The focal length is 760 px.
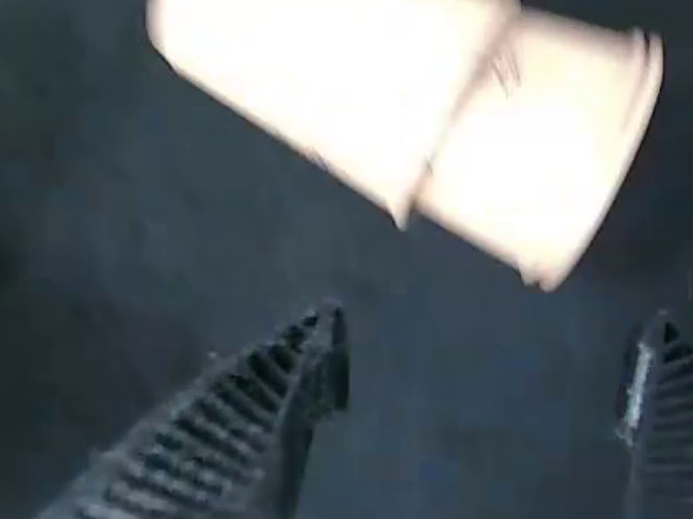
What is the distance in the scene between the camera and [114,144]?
26.5 cm

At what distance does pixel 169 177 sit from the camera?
26.5cm

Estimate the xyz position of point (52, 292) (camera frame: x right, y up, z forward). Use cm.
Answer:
(-10.4, -1.1, 27.9)

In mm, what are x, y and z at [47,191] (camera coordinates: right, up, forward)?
(-103, 24, 271)

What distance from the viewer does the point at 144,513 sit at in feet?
0.294

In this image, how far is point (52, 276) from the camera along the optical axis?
0.910 feet

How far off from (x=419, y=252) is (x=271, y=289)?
0.177 ft

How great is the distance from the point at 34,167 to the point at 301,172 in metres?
0.093

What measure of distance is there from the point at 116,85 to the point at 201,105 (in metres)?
0.030

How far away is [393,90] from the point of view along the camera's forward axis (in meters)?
0.174

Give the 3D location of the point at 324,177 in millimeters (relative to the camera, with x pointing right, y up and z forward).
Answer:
(-7, 28, 260)

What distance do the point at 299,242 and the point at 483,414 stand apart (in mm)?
89

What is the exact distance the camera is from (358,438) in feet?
0.913

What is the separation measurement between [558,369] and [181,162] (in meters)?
0.149

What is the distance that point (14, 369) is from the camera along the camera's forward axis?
0.287 metres

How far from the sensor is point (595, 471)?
0.271m

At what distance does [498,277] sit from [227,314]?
96 millimetres

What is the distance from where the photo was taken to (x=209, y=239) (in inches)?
10.57
